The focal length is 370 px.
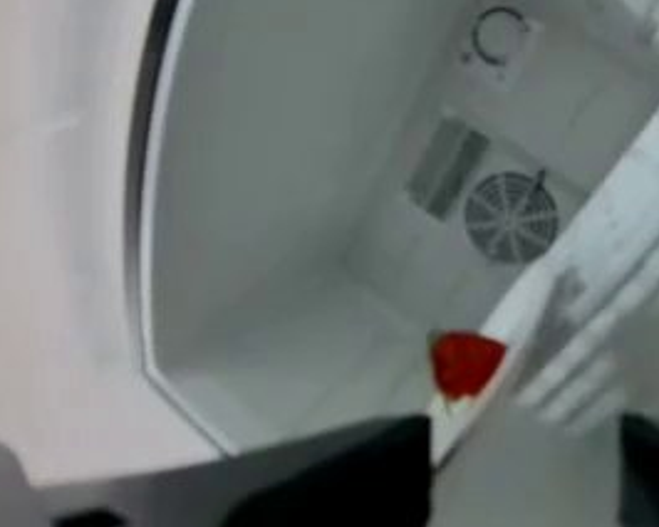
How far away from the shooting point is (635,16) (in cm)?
13.2

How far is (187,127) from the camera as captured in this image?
0.184 meters

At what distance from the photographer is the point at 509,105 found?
0.253 meters

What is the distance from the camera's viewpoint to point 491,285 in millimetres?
318

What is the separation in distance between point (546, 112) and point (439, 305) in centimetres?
21.1

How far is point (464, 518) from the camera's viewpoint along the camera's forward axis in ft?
0.837

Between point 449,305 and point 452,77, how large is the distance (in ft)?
0.699

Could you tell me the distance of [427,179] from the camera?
321mm

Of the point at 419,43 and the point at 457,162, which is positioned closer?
the point at 419,43

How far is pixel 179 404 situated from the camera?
0.944 feet

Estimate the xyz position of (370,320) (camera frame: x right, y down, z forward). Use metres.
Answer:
(0.039, 0.058, 0.387)

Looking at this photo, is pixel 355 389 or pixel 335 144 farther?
pixel 355 389

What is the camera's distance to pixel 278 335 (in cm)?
35.0

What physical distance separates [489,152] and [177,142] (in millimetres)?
221

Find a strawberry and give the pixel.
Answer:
(466,362)

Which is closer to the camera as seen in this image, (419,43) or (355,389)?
(419,43)

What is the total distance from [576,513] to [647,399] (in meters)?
0.132

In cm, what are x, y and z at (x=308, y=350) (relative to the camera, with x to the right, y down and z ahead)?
(-2.0, 7.5, 34.6)
